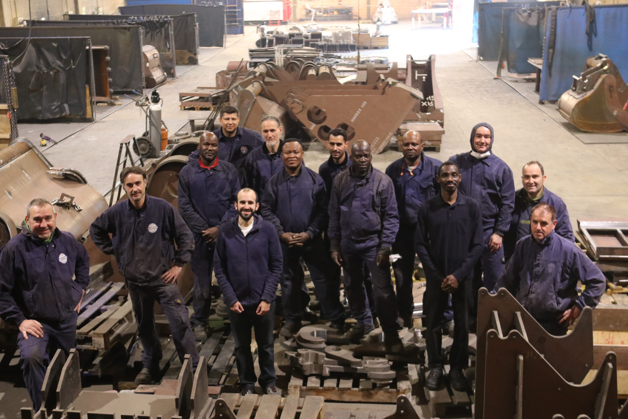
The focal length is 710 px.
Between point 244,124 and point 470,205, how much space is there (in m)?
6.71

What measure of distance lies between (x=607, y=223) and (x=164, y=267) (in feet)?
14.9

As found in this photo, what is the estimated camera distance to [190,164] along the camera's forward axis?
20.6 ft

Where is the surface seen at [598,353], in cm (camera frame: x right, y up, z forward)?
(211, -106, 525)

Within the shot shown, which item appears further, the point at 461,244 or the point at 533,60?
the point at 533,60

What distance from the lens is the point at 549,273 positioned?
16.0ft

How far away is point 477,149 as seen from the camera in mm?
6074

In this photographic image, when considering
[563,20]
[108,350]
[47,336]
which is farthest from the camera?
[563,20]

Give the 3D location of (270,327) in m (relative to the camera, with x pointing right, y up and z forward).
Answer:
(-0.33, -0.91, 5.41)

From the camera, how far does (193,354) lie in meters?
5.56

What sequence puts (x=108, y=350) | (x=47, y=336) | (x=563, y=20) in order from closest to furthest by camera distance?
(x=47, y=336), (x=108, y=350), (x=563, y=20)

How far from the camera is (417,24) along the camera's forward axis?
131 ft

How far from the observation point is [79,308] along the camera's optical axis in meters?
5.44

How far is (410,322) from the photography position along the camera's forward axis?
21.0 feet

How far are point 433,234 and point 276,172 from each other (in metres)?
1.65

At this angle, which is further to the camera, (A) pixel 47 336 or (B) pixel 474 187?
(B) pixel 474 187

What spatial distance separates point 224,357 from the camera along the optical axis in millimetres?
5961

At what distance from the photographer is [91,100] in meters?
16.5

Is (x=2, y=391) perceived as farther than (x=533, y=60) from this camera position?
No

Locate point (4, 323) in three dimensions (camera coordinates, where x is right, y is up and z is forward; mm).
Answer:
(-2720, -1003, 6200)

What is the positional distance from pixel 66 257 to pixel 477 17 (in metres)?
27.0

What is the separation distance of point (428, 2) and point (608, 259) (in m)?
38.2

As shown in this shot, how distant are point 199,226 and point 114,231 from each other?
2.62ft
